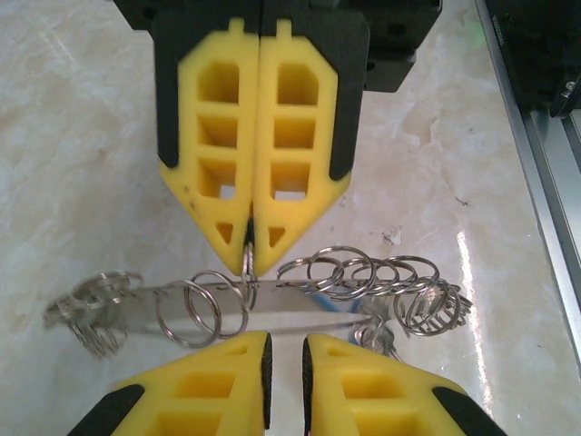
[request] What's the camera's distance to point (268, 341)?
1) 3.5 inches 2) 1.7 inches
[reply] 1) 3.5 inches
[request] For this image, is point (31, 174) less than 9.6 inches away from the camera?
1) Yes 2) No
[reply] 2) No
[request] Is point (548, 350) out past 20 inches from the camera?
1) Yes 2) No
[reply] 2) No
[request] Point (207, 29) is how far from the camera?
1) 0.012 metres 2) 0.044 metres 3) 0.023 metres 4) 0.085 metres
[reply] 4) 0.085 metres
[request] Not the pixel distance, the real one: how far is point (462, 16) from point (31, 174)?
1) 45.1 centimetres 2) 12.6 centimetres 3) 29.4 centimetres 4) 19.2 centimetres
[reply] 1) 45.1 centimetres
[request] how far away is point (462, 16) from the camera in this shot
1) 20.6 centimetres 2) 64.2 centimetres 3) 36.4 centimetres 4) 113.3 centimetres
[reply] 3) 36.4 centimetres
